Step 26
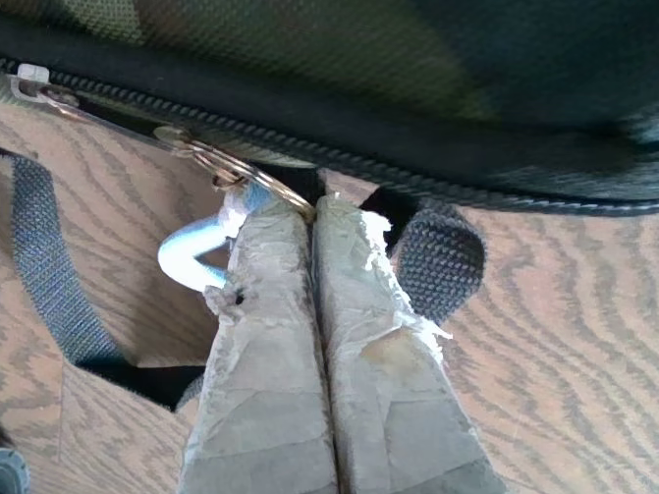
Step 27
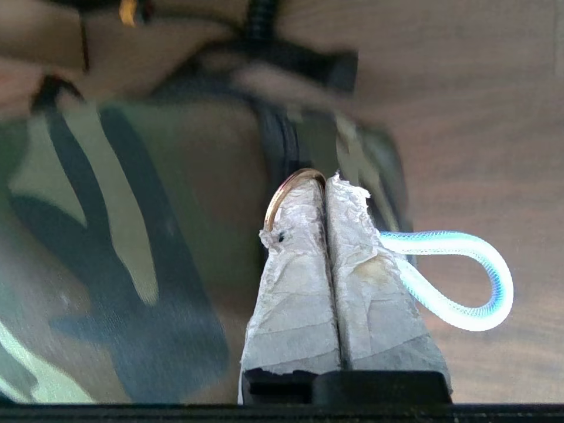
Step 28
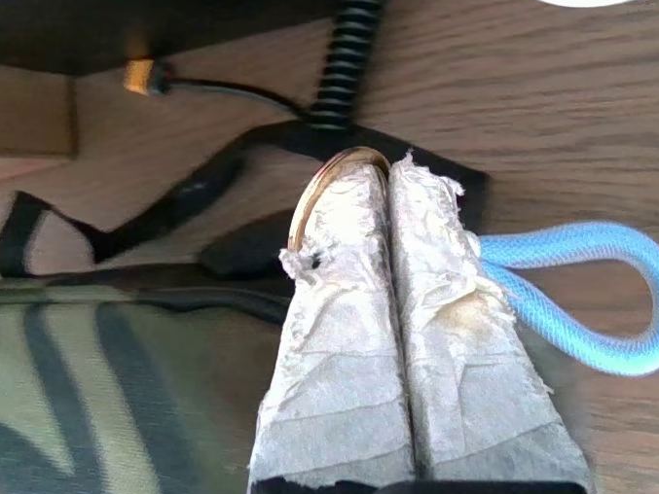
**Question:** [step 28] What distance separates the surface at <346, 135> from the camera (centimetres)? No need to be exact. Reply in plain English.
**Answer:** Close to 33 cm.

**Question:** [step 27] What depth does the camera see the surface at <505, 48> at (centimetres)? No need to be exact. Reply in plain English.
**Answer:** Depth: 24 cm.

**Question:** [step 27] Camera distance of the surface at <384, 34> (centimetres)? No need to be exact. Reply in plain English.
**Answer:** It's about 28 cm away.

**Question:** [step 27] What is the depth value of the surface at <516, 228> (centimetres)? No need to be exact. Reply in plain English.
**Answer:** That's 24 cm.

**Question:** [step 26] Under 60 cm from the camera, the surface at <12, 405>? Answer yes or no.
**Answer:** yes

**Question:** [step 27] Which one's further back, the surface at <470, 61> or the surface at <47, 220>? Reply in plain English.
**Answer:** The surface at <470, 61> is the more distant one.

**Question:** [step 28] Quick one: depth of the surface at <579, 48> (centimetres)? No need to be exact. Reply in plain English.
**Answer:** It's 28 cm away.

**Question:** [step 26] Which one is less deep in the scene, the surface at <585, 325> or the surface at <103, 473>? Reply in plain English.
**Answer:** I'd say the surface at <585, 325>.

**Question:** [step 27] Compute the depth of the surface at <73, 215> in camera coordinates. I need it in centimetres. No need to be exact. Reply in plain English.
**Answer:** 18 cm.

